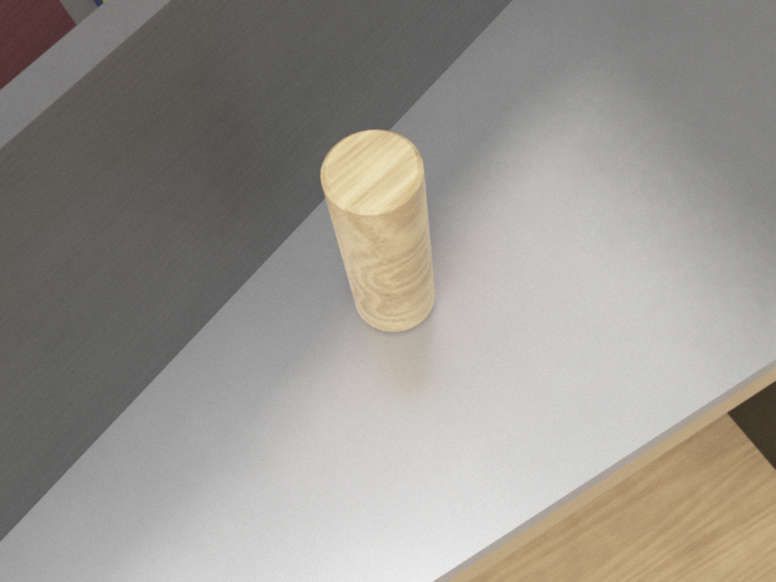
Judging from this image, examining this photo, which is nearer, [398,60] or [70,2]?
[398,60]

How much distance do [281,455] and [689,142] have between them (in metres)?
0.19

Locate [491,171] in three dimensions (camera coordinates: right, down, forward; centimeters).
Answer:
(3.9, -4.5, 31.5)

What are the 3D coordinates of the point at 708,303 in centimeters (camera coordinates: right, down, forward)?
(10.7, 0.4, 28.3)

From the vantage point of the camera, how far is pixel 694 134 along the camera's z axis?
1.032 ft

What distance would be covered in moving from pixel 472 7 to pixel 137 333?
178 millimetres

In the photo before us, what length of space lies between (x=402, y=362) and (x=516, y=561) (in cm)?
81.5

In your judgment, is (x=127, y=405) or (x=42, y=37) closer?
(x=42, y=37)

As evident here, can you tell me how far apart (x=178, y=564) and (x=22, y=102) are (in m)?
0.14

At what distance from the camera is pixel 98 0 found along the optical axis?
339 millimetres

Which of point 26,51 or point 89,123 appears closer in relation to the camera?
point 89,123

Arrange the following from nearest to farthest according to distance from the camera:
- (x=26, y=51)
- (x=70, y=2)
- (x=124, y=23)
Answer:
1. (x=124, y=23)
2. (x=26, y=51)
3. (x=70, y=2)

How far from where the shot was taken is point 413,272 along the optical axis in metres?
0.26

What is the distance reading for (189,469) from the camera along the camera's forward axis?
273mm

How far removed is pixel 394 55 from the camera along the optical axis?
30.0cm

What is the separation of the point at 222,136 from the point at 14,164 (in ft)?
0.22

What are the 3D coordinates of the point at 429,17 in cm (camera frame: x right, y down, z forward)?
(1.5, -9.9, 30.6)

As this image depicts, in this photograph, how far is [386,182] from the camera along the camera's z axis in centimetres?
22.4

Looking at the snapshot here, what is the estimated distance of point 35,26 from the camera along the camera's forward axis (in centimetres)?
23.4

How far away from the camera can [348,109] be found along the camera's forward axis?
295 millimetres

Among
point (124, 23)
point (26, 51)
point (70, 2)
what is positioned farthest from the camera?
point (70, 2)

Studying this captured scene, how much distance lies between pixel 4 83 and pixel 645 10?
0.24 metres

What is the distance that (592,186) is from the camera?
0.31m
